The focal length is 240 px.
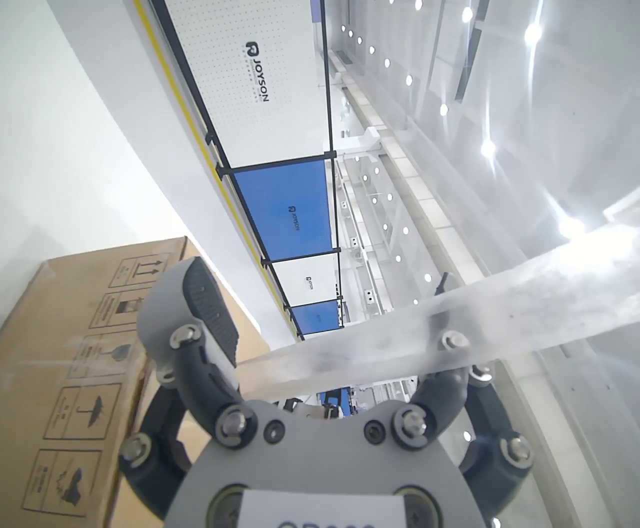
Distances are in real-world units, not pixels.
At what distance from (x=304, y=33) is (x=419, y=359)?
2280 mm

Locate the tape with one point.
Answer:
(524, 294)

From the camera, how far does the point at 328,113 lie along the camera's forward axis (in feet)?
6.818

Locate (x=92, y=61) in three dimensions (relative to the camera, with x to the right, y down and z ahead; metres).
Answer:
(-1.104, -0.948, 0.997)

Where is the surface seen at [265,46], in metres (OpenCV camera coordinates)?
(-0.452, -1.580, 1.651)

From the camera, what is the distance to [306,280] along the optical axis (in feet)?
12.915

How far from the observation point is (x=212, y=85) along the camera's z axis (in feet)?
5.917

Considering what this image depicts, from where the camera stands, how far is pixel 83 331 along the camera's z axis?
0.172m

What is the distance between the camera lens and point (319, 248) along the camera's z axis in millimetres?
3419

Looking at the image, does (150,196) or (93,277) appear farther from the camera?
(150,196)

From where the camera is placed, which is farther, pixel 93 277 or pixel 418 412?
pixel 93 277

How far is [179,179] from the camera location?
1663 mm

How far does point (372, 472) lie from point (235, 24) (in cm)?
233.4

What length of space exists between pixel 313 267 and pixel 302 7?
2.841 meters

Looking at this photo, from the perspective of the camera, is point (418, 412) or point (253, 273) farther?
point (253, 273)

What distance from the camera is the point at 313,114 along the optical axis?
2.066 m

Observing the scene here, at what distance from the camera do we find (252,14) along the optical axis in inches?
59.07

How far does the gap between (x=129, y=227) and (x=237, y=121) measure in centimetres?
210.0
